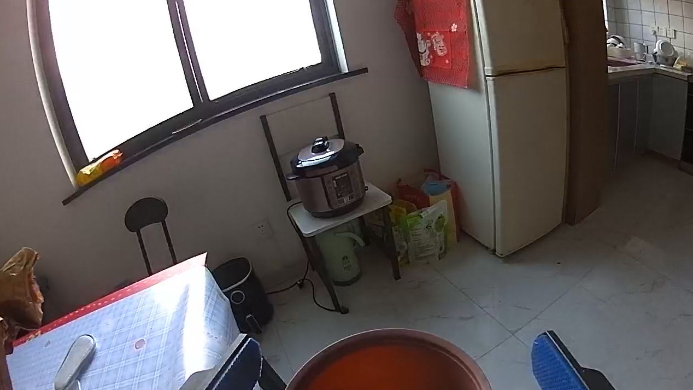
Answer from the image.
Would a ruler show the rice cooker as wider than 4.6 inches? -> Yes
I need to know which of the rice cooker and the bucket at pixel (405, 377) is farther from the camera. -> The rice cooker
